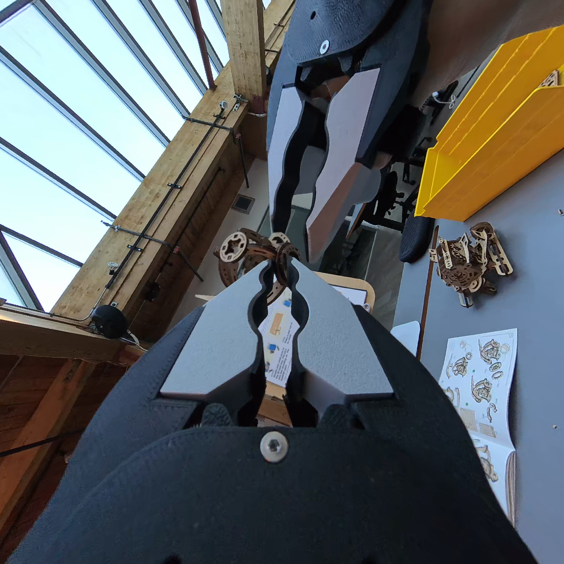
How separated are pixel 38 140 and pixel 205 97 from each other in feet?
9.29

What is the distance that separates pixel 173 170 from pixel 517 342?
4.52 m

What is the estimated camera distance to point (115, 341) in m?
2.67

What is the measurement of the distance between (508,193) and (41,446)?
13.393 ft

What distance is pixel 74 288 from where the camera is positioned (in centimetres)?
314.1

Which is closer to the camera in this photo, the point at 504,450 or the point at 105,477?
the point at 105,477

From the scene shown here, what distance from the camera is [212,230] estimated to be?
16.260 feet

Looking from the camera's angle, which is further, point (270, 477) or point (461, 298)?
point (461, 298)

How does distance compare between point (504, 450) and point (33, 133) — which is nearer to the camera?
point (504, 450)

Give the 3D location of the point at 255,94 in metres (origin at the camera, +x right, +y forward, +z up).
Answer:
(-0.487, 4.331, 3.438)

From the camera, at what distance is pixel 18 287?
2.90m

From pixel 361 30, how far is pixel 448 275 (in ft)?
1.31

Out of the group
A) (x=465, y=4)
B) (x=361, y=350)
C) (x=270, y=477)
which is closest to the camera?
(x=270, y=477)

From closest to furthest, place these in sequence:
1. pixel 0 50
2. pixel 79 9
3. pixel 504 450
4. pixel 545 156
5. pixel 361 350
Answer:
pixel 361 350
pixel 504 450
pixel 545 156
pixel 0 50
pixel 79 9

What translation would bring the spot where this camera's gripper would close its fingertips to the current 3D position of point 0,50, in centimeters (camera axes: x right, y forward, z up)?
(-304.7, 241.1, 249.5)

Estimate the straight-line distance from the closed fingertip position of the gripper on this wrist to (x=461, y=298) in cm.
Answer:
42.2

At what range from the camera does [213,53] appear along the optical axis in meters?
4.69

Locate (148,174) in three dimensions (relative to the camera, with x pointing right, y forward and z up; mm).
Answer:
(-2167, 3841, 1753)

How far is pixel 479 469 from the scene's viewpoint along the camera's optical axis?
5.0 centimetres

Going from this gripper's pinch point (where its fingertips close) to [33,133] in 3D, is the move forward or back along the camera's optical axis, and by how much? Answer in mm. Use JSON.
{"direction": "forward", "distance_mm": 2727}

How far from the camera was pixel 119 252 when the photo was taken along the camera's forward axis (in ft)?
10.90

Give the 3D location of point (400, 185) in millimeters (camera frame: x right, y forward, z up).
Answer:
(1999, 4001, 1631)

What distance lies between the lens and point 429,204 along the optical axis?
505mm

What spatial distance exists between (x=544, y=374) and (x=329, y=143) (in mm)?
362

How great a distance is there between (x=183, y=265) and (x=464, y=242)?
4705 millimetres

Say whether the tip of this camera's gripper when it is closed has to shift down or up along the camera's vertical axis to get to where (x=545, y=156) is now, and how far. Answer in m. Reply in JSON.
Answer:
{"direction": "up", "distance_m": 0.177}

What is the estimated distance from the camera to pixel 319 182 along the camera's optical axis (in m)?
0.14
